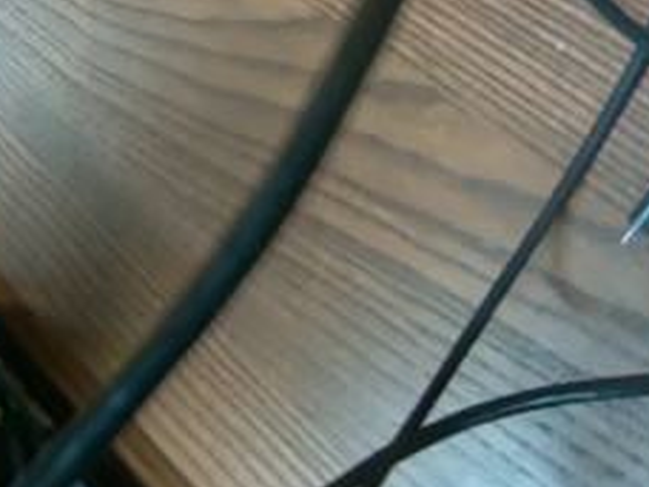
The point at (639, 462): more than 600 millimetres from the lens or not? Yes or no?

no

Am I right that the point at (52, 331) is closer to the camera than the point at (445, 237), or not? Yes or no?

no

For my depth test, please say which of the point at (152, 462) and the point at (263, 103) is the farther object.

the point at (152, 462)

